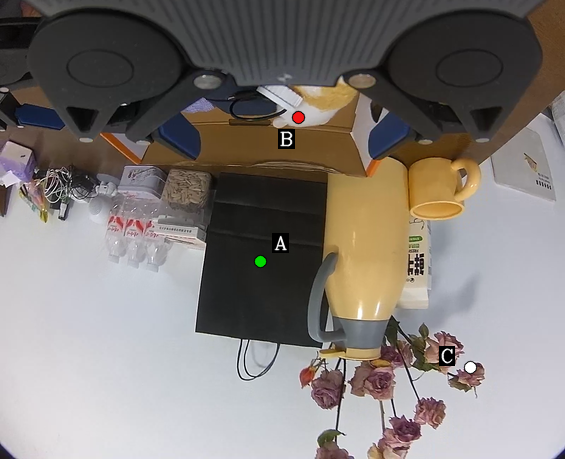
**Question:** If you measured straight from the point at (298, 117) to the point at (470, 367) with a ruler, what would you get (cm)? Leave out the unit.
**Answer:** 57.3

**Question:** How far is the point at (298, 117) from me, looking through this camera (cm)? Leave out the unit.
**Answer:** 24.8

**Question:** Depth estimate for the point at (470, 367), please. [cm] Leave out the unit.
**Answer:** 38.8

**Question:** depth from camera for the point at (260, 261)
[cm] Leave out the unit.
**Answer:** 50.3

